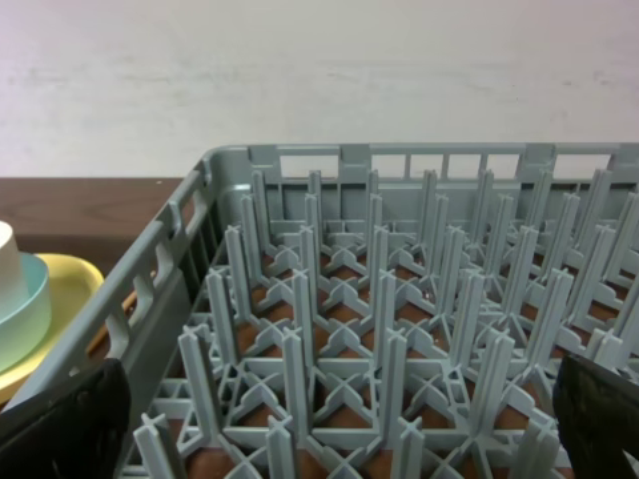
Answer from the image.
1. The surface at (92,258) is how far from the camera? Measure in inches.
about 17.7 in
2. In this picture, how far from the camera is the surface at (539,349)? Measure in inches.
about 11.1 in
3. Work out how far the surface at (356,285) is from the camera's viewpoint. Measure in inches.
about 15.0 in
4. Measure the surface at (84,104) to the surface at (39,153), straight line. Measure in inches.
about 4.5 in
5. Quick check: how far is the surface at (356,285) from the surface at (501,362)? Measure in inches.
about 6.8 in
